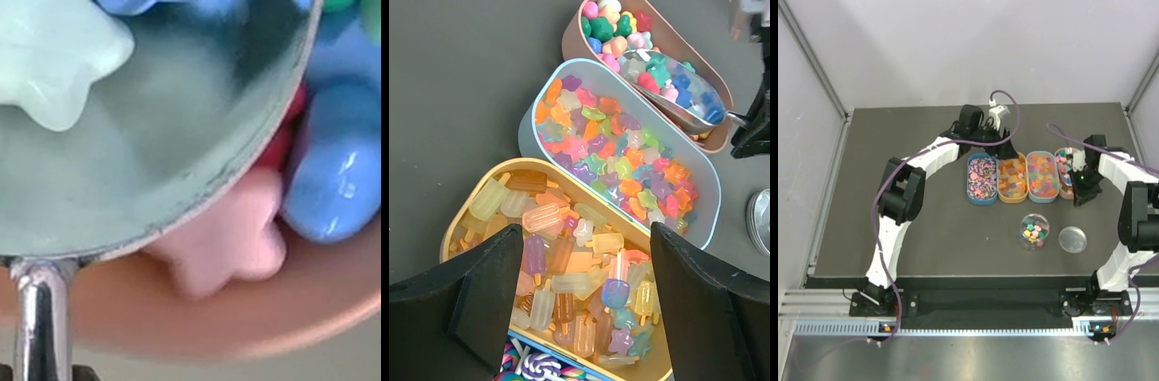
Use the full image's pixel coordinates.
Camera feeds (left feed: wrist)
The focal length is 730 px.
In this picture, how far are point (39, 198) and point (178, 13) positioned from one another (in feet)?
0.095

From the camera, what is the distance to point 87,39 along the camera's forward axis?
0.092 m

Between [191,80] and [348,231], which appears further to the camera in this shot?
[348,231]

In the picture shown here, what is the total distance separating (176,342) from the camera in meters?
0.116

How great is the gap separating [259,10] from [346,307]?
0.048 meters

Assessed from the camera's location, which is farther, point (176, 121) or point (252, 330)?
point (252, 330)

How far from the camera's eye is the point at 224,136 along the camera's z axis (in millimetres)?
92

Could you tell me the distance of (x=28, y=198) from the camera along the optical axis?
0.095m

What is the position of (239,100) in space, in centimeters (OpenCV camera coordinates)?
(0.5, -1.0, 9.1)

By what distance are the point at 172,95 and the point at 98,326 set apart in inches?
1.63

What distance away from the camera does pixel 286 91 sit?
0.089m

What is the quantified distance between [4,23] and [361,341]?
117mm

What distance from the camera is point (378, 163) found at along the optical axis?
10.9 centimetres

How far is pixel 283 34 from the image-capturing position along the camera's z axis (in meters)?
0.087

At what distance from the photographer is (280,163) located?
0.382 ft

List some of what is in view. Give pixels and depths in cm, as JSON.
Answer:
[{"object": "pink tray", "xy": [269, 322], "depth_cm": 11.6}]

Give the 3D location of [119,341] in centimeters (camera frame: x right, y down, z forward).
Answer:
(-1.1, 2.4, 11.4)
